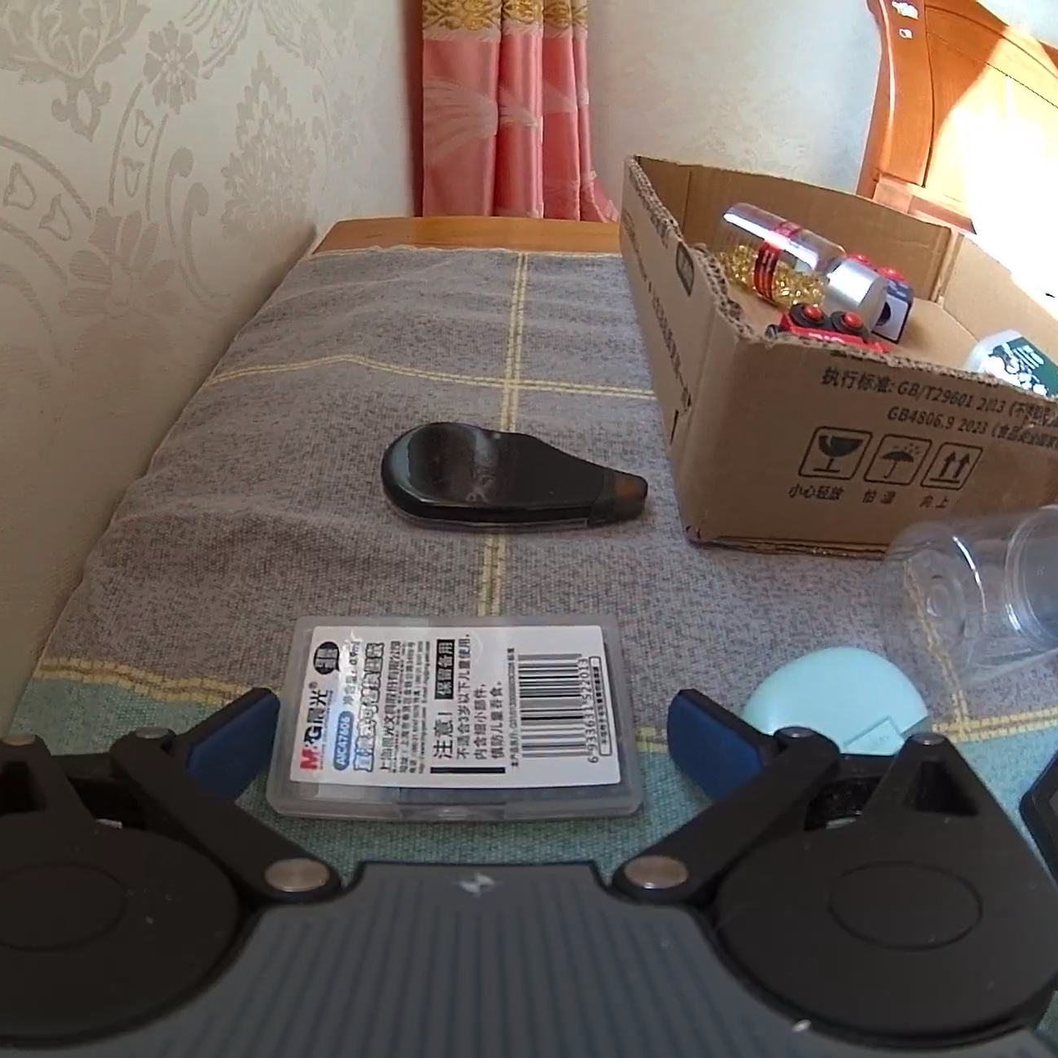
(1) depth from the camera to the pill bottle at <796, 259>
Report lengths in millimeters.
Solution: 253 millimeters
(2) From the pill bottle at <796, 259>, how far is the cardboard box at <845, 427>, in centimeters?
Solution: 16.4 centimeters
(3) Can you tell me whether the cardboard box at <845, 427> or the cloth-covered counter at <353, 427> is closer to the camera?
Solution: The cardboard box
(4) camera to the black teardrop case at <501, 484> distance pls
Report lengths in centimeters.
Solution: 19.8 centimeters
